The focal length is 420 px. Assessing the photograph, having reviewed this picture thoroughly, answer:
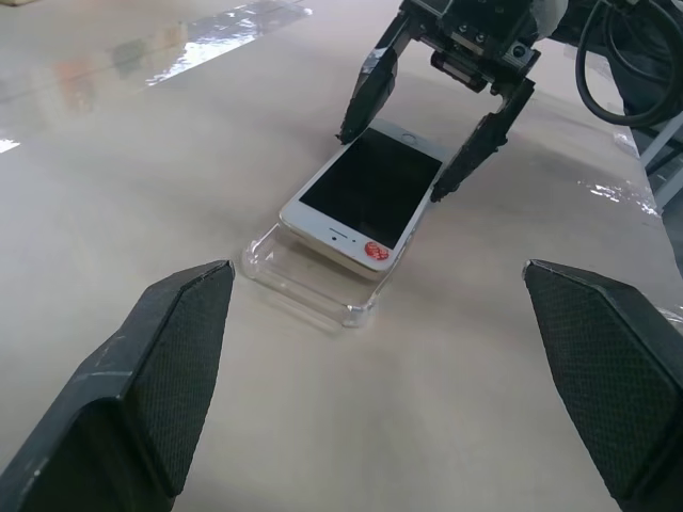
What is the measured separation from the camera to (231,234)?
0.583 ft

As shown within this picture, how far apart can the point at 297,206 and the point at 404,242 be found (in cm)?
5.1

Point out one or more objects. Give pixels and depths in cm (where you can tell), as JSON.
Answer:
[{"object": "case", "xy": [311, 280], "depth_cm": 17.1}, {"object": "phone", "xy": [368, 204], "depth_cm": 20.3}, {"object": "desk", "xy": [129, 160]}]

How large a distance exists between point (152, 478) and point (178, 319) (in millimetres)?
25

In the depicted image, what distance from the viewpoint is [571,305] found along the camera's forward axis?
0.264 feet

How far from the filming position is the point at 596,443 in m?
0.073

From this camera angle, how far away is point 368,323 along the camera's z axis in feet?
0.532

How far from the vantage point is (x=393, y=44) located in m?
0.225

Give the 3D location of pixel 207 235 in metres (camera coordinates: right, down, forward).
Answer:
(-0.055, -0.009, 0.174)

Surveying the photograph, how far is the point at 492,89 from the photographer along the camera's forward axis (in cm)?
21.8

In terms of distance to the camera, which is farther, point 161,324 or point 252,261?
point 252,261

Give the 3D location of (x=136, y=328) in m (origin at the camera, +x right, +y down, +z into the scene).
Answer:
(-0.032, 0.011, 0.065)

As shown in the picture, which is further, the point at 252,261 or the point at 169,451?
the point at 252,261

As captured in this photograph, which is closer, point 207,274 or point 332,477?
point 207,274

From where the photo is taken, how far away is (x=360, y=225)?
18.9 centimetres

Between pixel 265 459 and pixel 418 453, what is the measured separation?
0.047 meters

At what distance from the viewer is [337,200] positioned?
7.84 inches
